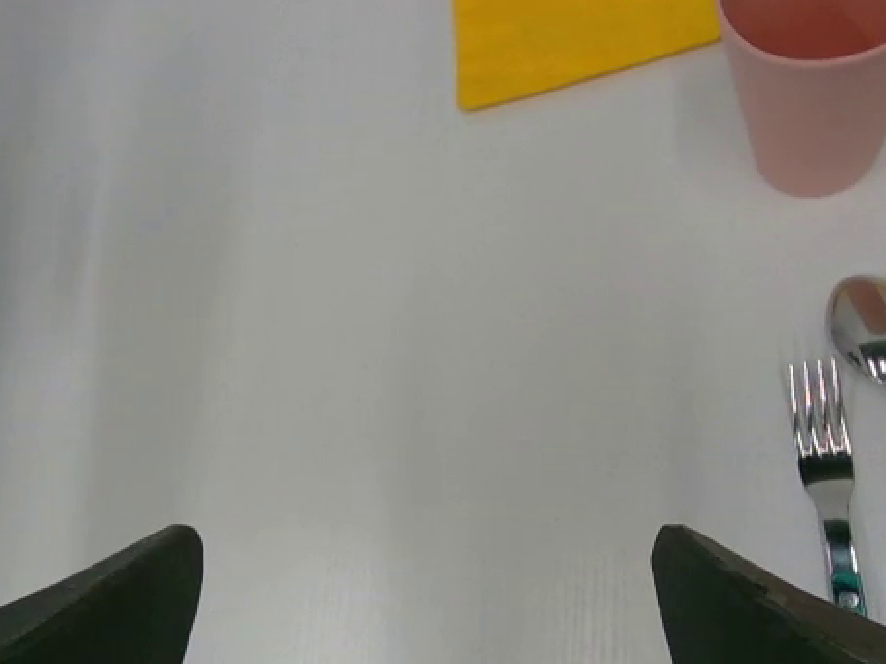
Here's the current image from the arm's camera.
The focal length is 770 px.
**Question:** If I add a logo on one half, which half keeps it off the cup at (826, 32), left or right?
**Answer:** left

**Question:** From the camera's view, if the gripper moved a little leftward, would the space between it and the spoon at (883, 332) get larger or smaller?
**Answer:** larger

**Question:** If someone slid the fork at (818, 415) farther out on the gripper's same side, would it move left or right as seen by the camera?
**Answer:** right

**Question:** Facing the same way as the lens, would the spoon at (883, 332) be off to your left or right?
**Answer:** right

